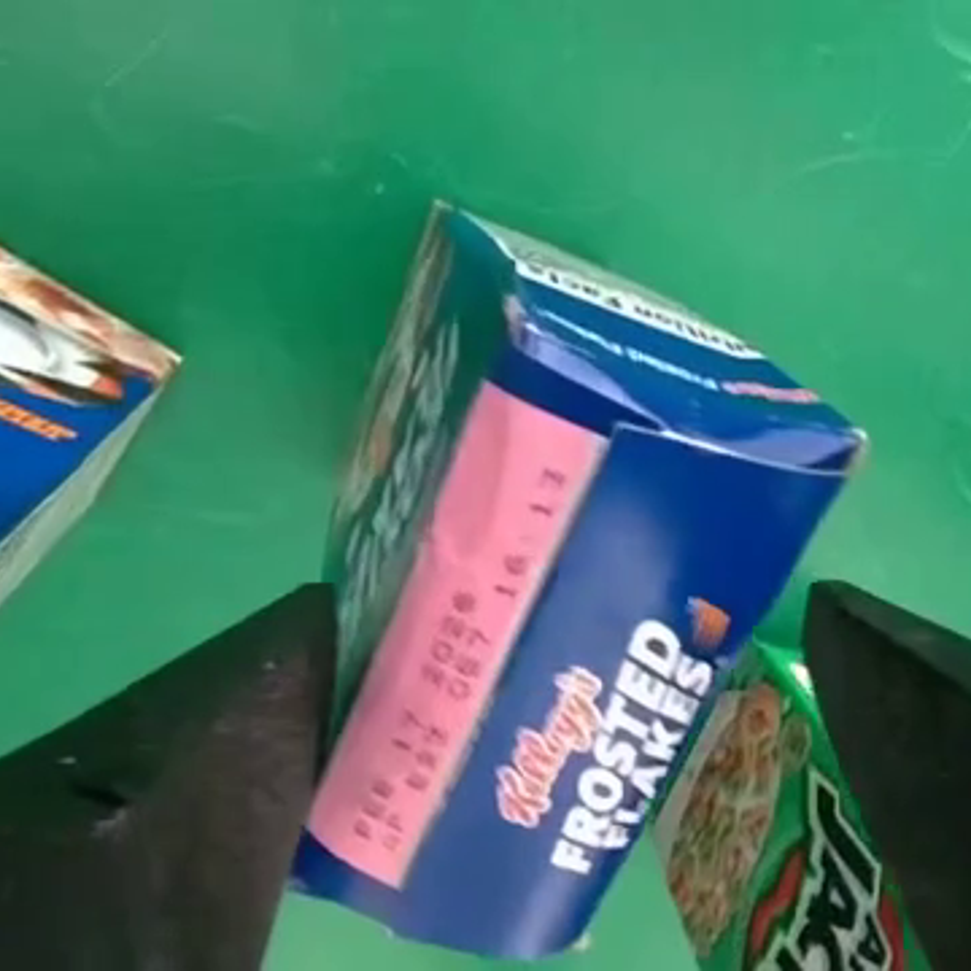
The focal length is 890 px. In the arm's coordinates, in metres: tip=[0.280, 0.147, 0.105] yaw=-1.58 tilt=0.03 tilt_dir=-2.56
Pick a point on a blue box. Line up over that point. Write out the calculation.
Blue box: pixel (570, 648)
Spot straight below the gripper: (599, 632)
Offset right in the picture: about -0.005 m
Offset up in the picture: about 0.010 m
Picture right, in the arm's axes = (cos(yaw), sin(yaw)) = (cos(-1.58), sin(-1.58)) = (-0.009, -1.000)
Picture up, in the arm's axes = (-sin(yaw), cos(yaw)) = (1.000, -0.009)
Move = offset right * picture right + offset up * picture up = -0.005 * (-0.009, -1.000) + 0.010 * (1.000, -0.009) = (0.010, 0.005) m
Goal = tip + move = (0.280, 0.147) + (0.010, 0.005) = (0.290, 0.152) m
Distance to move = sqrt(0.010^2 + 0.005^2) = 0.011 m
Lined up before the move (within 0.02 m)? 0.011 < 0.02, so yes
